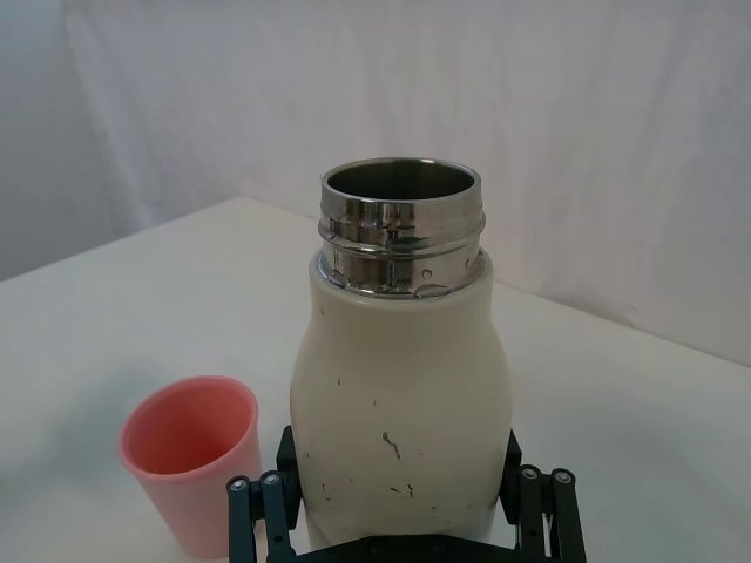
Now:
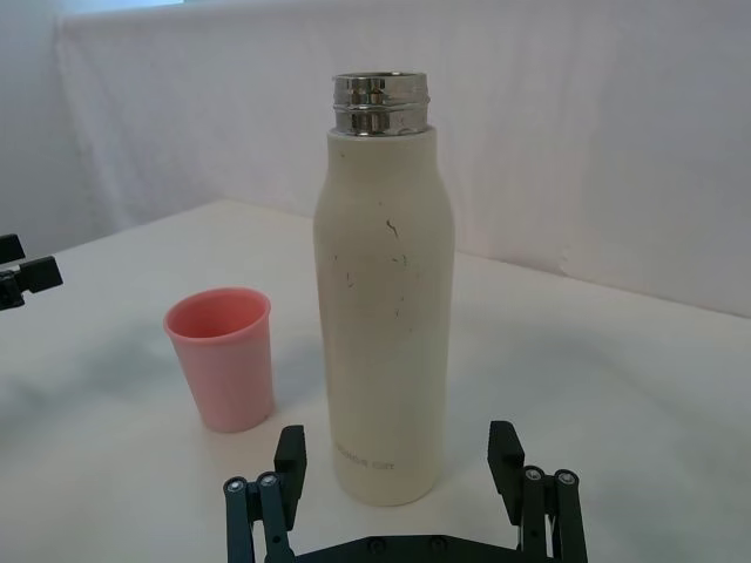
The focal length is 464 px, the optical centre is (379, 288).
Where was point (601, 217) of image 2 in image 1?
[688, 265]
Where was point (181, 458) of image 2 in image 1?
out of view
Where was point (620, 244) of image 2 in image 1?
[709, 299]
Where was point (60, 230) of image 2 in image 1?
[74, 219]
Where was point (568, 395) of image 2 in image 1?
[641, 528]
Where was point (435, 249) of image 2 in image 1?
[484, 462]
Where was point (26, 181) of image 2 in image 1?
[37, 168]
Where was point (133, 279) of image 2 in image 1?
[128, 304]
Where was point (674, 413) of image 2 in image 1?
out of view
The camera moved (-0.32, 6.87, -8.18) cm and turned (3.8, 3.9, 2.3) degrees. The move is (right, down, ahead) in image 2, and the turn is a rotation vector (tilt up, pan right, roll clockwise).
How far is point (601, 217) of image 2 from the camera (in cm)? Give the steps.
In image 1: (688, 265)
Lens distortion: small
Corrected for the turn = (688, 265) rotated by (-3.8, -3.9, -2.3) degrees = (643, 285)
Parallax in y = 285 - 217 = 68 px
Pixels from centre = 285 - 288 = -3 px
Depth = (focal length * move down - pixels from centre * move ahead) / parallax = (464 * 6.87 - (-3) * (-8.18)) / 68 = (3187.68 - 24.54) / 68 = 3163.14 / 68 = 46.5 cm
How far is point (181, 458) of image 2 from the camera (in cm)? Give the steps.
In image 1: out of view, so can't triangulate
Depth by eye: about 29.8 cm
